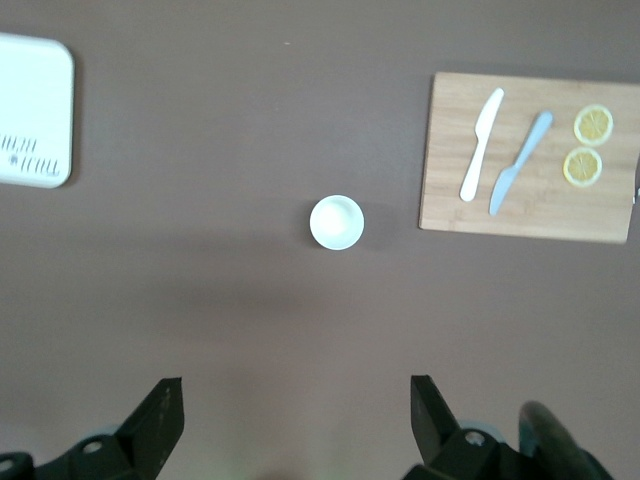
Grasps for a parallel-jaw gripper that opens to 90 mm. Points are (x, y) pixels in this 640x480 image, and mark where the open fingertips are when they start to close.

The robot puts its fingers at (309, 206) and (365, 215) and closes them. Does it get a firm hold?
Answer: Yes

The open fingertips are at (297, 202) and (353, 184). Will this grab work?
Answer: No

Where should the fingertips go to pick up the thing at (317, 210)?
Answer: [[307, 227], [364, 213]]

